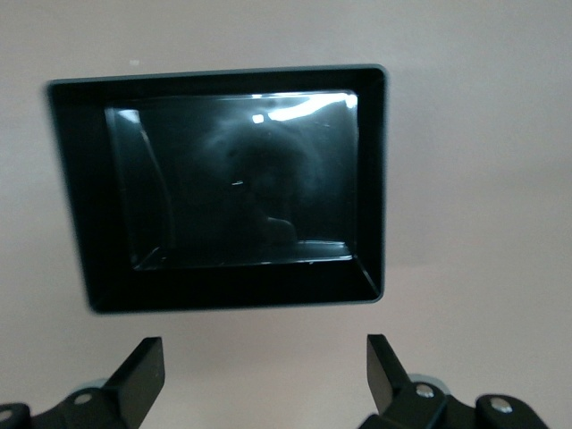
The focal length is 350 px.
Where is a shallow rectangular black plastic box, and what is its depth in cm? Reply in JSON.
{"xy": [227, 189], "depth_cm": 44.7}
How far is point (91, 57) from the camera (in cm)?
40.5
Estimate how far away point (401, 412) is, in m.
0.093
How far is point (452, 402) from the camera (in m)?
0.103
